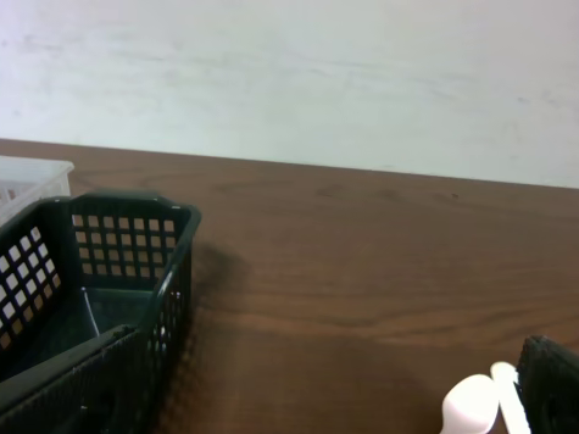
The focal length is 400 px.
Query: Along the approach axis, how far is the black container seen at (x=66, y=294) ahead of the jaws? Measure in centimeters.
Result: 19.6
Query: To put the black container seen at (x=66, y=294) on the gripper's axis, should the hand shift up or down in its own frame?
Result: down
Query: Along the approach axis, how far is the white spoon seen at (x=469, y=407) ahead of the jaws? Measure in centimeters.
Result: 12.1
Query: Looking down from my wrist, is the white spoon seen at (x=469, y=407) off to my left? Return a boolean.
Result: False
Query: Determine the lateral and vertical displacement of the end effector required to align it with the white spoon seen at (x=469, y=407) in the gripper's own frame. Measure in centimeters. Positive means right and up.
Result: [9.6, -16.0]
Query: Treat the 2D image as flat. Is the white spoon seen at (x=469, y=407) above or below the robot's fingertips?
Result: Below
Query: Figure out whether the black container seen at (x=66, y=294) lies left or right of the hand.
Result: left
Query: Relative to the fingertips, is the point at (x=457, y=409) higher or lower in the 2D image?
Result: Lower
